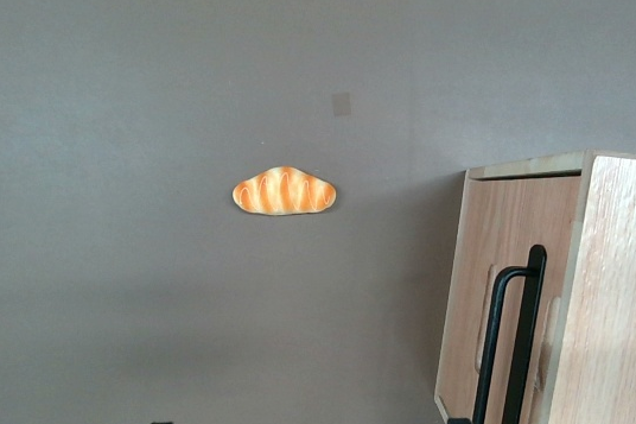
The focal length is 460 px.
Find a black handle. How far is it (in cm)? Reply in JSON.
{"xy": [533, 274], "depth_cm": 38.4}
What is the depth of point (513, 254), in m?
0.444
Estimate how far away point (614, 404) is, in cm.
33.9
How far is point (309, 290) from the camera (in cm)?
65.4
